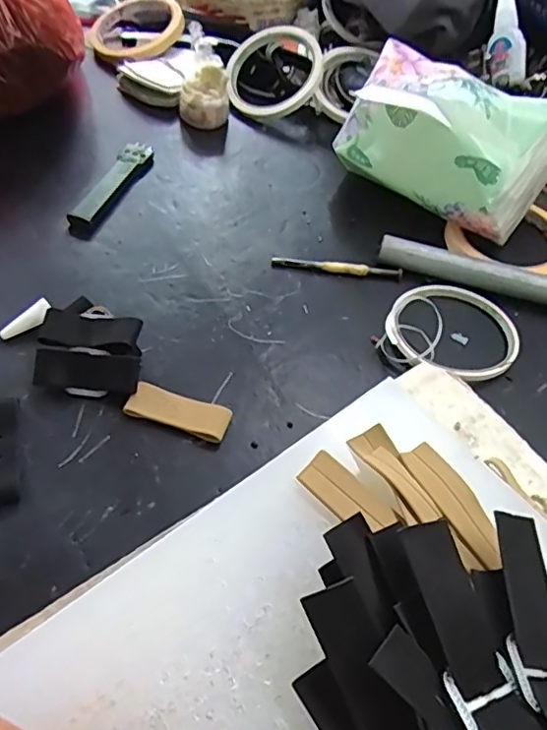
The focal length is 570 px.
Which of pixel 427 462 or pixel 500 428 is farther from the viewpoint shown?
pixel 500 428

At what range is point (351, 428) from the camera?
28.5 cm

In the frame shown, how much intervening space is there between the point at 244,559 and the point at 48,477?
0.410ft

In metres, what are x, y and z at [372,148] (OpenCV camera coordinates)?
(0.074, -0.163, 0.431)

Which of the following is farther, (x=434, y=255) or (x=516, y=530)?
(x=434, y=255)

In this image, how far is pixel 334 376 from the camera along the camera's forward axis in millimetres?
365

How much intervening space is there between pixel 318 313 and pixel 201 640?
0.233m

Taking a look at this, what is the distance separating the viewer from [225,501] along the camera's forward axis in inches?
10.26

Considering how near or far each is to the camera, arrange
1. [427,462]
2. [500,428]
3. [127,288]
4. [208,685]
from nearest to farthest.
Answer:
[208,685] < [427,462] < [500,428] < [127,288]

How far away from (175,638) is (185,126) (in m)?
0.431

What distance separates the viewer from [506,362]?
1.214 ft

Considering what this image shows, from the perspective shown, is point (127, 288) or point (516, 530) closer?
point (516, 530)

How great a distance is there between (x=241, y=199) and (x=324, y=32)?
0.786ft

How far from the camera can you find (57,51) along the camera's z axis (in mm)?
455

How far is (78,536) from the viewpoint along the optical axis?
28.9 centimetres

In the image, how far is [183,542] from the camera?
24.7 cm

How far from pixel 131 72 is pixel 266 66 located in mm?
126

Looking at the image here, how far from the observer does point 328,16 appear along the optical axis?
0.574 metres

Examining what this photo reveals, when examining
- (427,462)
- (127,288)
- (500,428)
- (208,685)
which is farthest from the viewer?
(127,288)

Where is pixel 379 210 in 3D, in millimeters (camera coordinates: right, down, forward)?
(86, -126, 466)

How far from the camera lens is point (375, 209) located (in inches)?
18.39

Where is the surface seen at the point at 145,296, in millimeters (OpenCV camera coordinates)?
(-87, -46, 387)

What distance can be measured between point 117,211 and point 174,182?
5.5 cm
